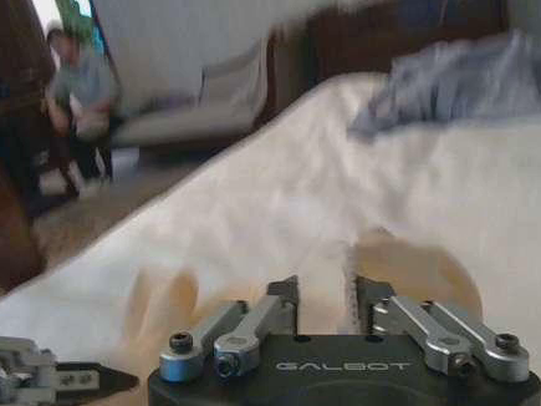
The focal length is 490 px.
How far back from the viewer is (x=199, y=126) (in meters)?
3.393

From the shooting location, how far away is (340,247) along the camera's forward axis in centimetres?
54.5

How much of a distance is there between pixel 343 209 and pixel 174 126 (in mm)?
3030

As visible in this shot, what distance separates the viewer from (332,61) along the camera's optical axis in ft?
10.000

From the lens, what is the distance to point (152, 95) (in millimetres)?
4078

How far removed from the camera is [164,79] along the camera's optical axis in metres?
4.295

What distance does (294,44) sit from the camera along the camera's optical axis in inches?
122.82

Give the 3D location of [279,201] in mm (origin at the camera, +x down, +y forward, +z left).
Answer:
(-3, 697, -13)

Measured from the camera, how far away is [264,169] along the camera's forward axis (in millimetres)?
874

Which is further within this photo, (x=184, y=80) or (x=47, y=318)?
(x=184, y=80)

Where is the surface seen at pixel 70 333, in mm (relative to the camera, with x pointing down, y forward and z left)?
(135, 528, 208)

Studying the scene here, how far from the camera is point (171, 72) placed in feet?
13.918

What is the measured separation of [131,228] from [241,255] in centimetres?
23.9

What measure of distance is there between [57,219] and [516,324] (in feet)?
10.420

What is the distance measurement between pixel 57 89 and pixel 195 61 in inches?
43.05

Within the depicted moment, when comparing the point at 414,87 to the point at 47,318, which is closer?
the point at 47,318

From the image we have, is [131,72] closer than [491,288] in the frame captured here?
No

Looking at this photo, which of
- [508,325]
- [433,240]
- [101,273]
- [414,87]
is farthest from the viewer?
[414,87]

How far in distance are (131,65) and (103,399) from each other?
4.394 m

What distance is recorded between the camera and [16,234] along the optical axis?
842 mm

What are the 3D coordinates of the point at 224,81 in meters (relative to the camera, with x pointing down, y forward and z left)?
(-0.969, 3.874, 0.363)

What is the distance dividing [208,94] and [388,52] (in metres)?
1.659

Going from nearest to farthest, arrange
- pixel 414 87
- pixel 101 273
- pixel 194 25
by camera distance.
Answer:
pixel 101 273 → pixel 414 87 → pixel 194 25
